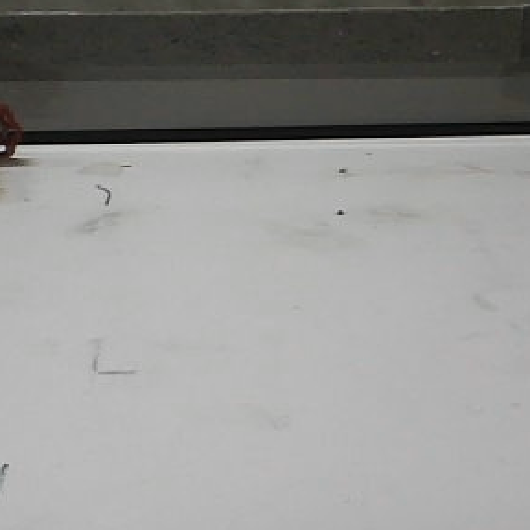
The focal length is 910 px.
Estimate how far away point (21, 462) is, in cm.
35.1
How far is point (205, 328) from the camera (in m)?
0.436
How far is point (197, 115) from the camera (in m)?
0.663
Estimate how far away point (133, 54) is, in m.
0.625
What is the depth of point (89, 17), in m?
0.618
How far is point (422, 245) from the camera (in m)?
0.509
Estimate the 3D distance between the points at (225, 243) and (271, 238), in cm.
2.7
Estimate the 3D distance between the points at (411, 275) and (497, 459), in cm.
14.5
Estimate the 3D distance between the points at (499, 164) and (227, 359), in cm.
28.1
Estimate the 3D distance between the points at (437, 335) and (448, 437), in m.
0.072
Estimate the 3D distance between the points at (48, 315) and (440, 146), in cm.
31.8
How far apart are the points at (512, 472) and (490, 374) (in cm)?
6.3
